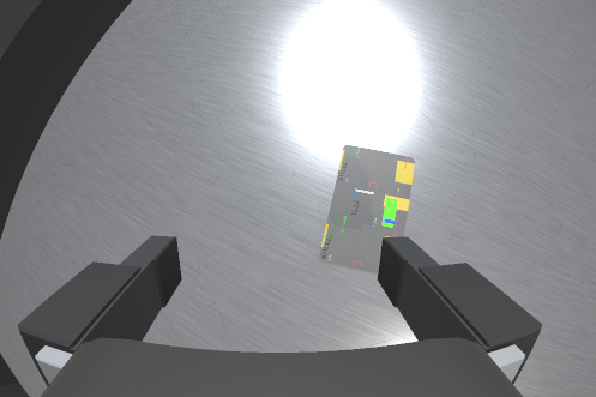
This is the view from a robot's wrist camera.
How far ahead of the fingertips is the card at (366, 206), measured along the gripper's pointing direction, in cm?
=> 6.5 cm
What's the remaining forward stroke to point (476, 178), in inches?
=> 2.3 in
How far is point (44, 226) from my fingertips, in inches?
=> 11.5 in
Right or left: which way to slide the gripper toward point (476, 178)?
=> right
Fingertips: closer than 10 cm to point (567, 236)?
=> no
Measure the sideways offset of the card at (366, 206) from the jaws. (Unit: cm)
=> right by 6.0 cm
